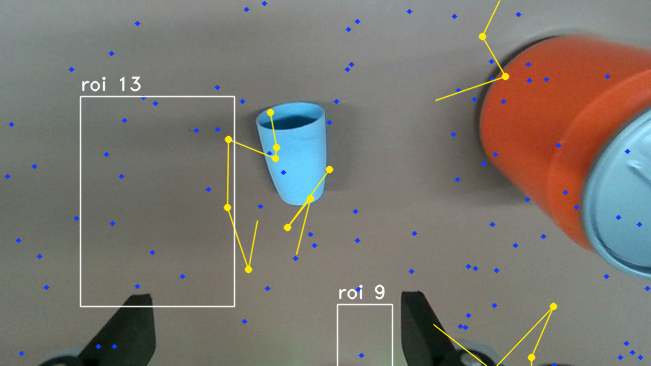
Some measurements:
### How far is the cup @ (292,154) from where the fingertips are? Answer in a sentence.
From the end effector fingertips to the cup @ (292,154) it is 0.298 m.

